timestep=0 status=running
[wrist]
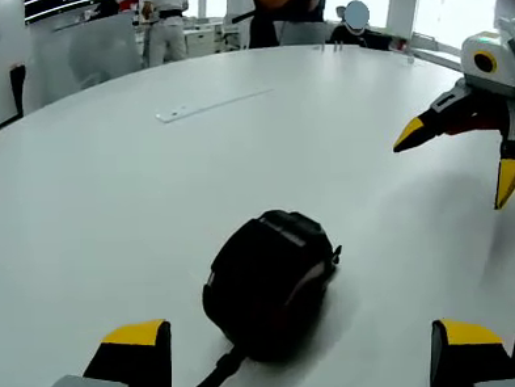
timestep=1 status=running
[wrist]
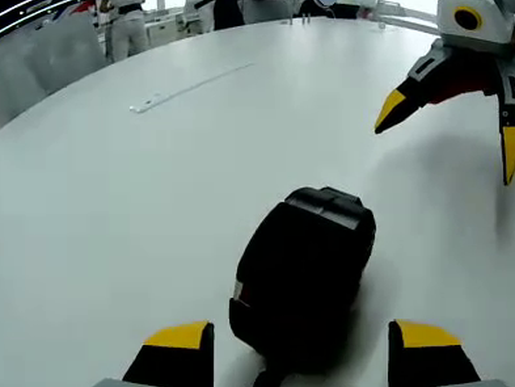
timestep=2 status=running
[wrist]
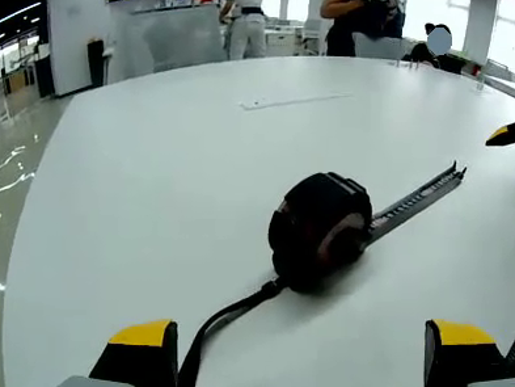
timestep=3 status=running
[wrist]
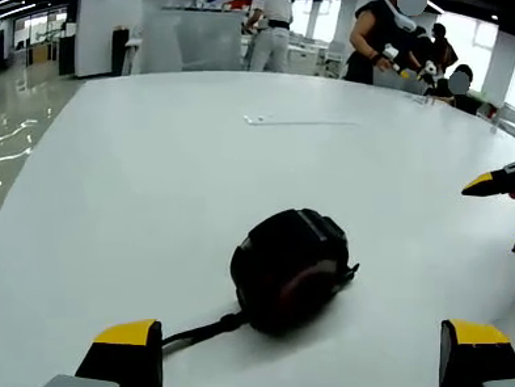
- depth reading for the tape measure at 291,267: 164 mm
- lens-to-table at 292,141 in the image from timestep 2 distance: 441 mm
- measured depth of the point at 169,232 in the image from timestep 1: 220 mm
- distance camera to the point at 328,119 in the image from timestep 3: 657 mm
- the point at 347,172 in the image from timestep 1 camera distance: 261 mm
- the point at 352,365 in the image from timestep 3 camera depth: 171 mm
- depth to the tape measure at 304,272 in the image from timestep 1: 95 mm
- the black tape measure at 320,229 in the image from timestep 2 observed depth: 181 mm
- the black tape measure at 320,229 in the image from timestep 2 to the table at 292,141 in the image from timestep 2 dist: 282 mm
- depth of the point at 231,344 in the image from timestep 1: 148 mm
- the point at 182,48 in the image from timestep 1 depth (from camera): 866 mm
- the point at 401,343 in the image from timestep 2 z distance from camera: 168 mm
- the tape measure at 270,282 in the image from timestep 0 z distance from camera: 129 mm
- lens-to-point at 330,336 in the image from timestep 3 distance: 194 mm
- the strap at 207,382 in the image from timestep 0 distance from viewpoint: 147 mm
